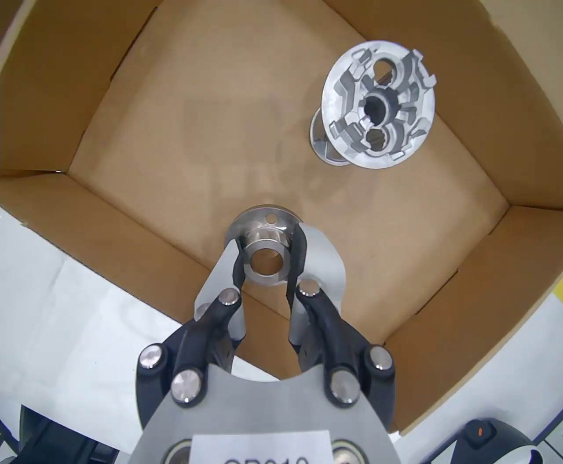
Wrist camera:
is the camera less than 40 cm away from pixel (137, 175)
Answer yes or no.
yes

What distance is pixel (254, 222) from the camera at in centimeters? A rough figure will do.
The z-distance from the camera to pixel (254, 222) is 13 cm.

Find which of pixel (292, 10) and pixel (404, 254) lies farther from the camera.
Of pixel (292, 10) and pixel (404, 254), the camera is farther from pixel (404, 254).

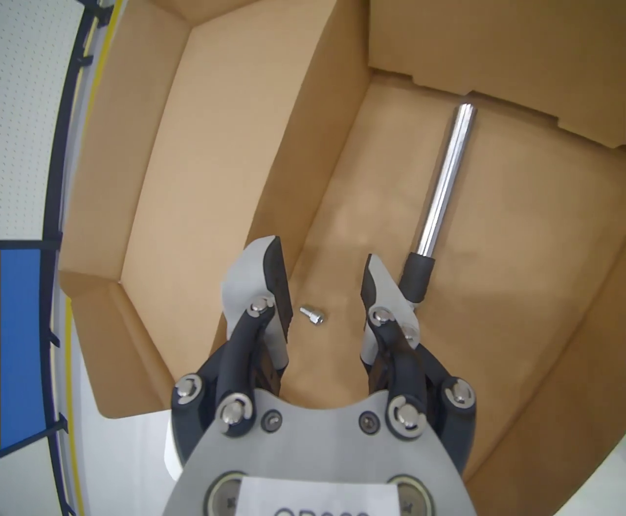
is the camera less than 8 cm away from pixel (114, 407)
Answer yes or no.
no

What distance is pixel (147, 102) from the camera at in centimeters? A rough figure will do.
The z-distance from the camera to pixel (147, 102) is 24 cm.

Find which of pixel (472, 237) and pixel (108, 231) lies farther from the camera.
Of pixel (472, 237) and pixel (108, 231), the camera is farther from pixel (108, 231).

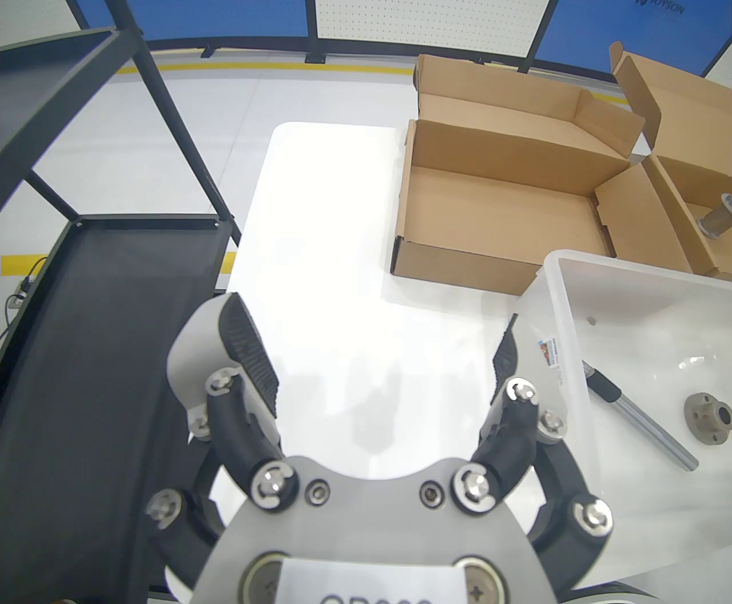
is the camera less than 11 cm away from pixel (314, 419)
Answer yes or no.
no

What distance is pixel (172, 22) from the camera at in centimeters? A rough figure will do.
The z-distance from the camera to pixel (172, 22) is 154 cm.

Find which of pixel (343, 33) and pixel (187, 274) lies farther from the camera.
Of pixel (343, 33) and pixel (187, 274), the camera is farther from pixel (343, 33).

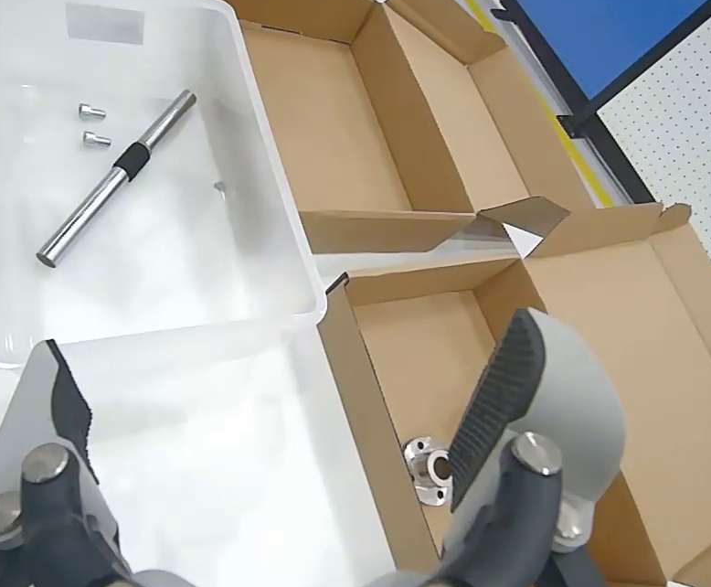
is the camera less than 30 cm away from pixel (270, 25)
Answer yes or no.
no

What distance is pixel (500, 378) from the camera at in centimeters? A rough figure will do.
The z-distance from the camera to pixel (500, 378) is 10 cm.

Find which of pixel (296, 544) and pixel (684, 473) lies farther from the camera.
Of pixel (296, 544) and pixel (684, 473), the camera is farther from pixel (684, 473).

